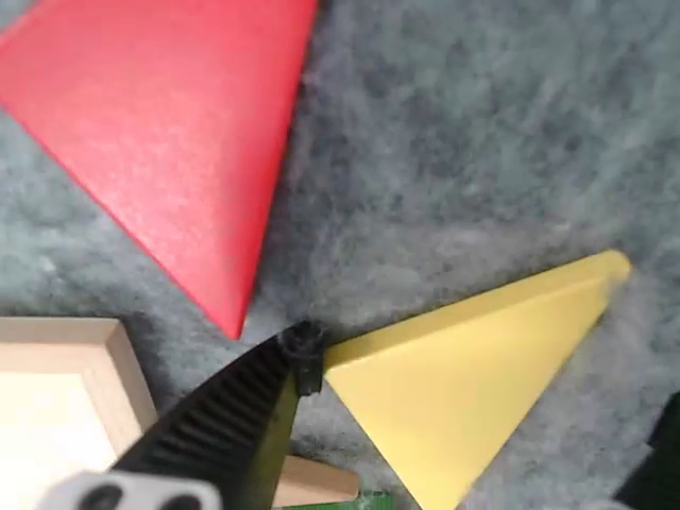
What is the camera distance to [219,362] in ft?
0.392

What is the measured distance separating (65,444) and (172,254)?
75 mm

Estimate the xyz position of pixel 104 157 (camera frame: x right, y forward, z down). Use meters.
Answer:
(-0.045, 0.088, -0.018)

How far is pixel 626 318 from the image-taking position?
0.108 metres

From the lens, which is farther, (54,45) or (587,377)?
(587,377)

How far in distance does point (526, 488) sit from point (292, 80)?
0.136 meters

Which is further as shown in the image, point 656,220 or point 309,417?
point 309,417

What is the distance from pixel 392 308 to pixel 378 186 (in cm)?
3.1

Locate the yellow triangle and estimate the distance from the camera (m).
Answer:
[466, 368], 0.116 m

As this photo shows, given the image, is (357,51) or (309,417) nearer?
(357,51)

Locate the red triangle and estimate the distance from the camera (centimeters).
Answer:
(169,117), 8.4 centimeters

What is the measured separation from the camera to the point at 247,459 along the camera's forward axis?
83 mm

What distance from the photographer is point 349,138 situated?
0.284 ft

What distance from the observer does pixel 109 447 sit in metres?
0.128

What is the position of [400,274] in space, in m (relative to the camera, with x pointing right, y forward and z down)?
(0.011, 0.103, 0.004)

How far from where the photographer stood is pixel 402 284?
105 mm

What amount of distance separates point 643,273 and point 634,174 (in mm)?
24

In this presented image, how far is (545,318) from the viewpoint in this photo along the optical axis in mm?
107

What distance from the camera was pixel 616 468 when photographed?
0.461 feet
